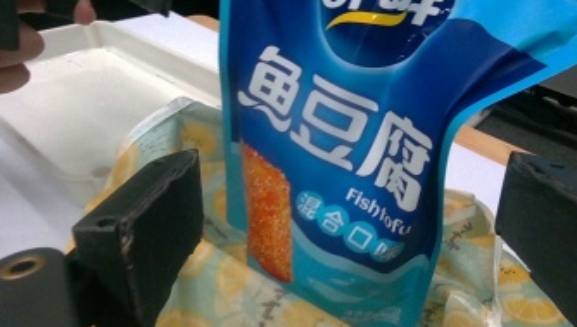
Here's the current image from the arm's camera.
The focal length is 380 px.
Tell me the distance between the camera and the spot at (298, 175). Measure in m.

Approx. 0.192 m.

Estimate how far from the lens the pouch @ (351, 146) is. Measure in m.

Approx. 0.177 m.

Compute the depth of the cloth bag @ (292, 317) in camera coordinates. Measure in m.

Approx. 0.191 m.

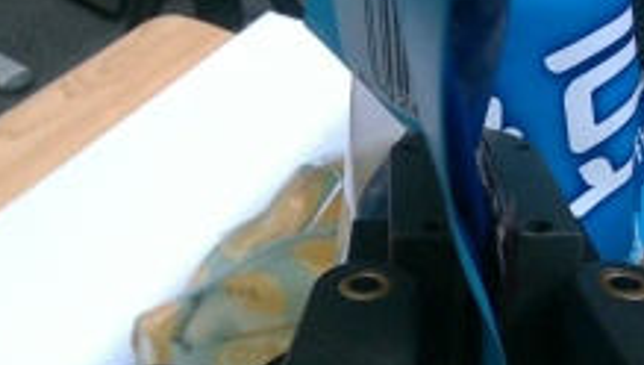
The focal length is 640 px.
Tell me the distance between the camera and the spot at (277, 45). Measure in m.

Approx. 0.441 m.

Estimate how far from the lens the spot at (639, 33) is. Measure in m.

Approx. 0.133 m.

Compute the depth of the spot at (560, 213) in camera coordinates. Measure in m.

Approx. 0.077 m.

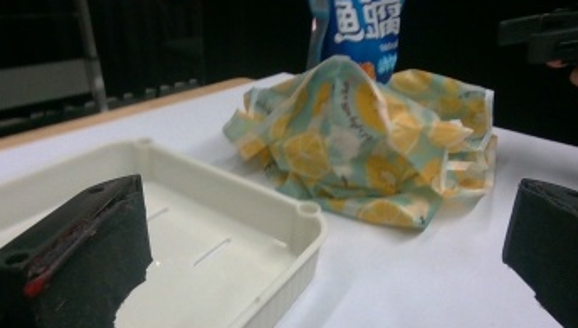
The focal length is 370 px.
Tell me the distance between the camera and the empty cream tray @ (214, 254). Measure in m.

Approx. 0.245 m.

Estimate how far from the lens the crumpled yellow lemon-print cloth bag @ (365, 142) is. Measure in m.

Approx. 0.272 m.

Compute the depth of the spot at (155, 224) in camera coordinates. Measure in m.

Approx. 0.269 m.

